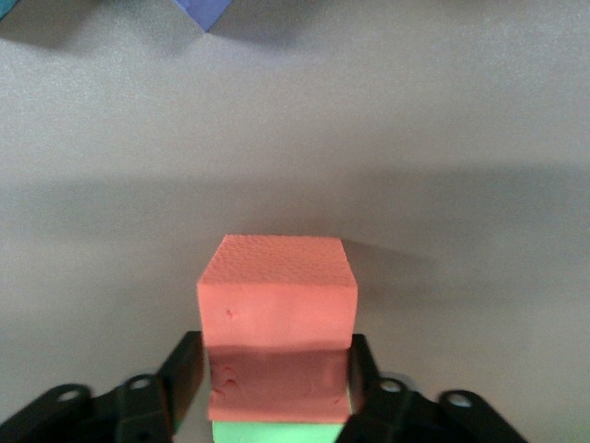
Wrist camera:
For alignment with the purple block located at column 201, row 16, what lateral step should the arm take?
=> Left 0.030 m
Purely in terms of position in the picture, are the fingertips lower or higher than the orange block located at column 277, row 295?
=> Lower
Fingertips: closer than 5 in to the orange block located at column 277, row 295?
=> Yes
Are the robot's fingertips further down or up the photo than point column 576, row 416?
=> Up
